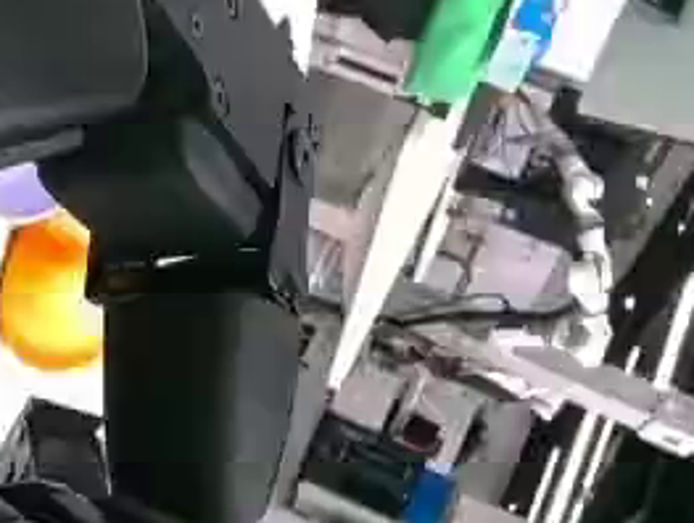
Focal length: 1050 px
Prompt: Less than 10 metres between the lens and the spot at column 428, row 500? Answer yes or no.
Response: Yes.

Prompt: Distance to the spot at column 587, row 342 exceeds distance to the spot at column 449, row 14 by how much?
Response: Depth difference is 1.61 metres.

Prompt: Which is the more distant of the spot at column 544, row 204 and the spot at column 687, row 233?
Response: The spot at column 687, row 233 is more distant.

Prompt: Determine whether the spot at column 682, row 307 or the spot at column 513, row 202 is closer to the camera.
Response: Should be the spot at column 513, row 202.

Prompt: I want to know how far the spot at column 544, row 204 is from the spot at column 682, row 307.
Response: It comes to 3.00 metres.

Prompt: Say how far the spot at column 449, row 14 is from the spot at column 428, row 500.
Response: Looks like 3.93 metres.

